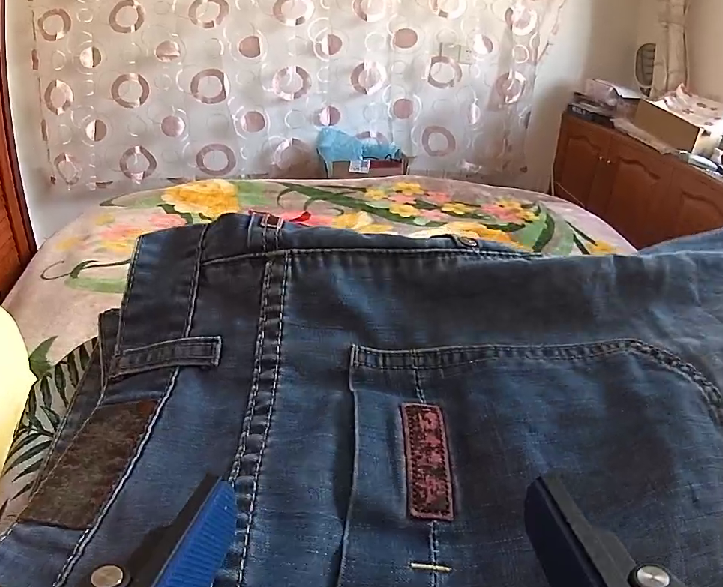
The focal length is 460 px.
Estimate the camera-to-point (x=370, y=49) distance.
167.6 cm
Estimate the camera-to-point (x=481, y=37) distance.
168.7 cm
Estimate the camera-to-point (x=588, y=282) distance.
19.7 cm
